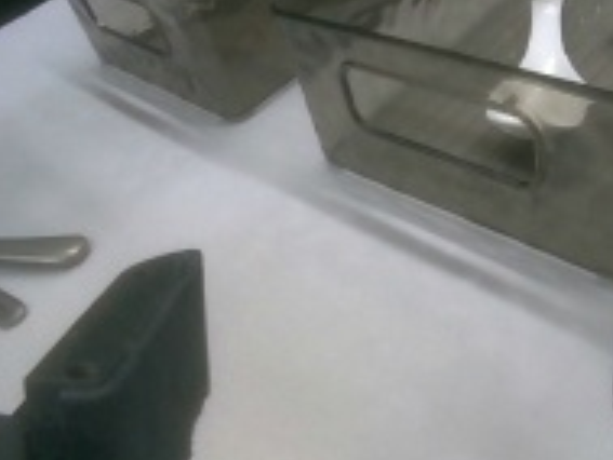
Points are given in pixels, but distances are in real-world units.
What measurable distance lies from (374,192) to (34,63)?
28.8 cm

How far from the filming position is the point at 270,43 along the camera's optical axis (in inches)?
13.98

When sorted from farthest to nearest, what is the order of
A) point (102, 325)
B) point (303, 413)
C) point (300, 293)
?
point (300, 293) > point (303, 413) > point (102, 325)

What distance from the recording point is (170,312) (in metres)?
0.083

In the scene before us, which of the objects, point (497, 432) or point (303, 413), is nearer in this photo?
point (497, 432)

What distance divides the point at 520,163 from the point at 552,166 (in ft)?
0.176

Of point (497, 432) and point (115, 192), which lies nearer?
point (497, 432)

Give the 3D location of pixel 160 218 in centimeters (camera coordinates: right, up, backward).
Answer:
(-6.5, 0.5, -32.3)

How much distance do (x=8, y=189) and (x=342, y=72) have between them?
8.07 inches

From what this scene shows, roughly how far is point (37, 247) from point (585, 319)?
233 millimetres

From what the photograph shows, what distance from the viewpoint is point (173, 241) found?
31.0 centimetres

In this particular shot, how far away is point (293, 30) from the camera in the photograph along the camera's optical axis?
0.265 meters

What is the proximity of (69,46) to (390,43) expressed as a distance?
12.33 inches

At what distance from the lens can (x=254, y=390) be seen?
0.791ft

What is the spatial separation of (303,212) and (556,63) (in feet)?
0.424

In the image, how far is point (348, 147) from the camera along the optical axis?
296 mm

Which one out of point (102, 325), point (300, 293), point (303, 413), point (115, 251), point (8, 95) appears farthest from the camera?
point (8, 95)

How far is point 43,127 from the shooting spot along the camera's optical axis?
411 mm

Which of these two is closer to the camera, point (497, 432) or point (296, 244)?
point (497, 432)

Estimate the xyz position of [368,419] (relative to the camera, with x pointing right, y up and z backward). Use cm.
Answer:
(2.0, -6.0, -22.1)

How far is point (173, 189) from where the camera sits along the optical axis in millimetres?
337

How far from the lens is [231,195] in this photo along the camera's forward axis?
32.1cm

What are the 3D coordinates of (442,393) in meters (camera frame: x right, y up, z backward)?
(0.043, -0.052, -0.220)
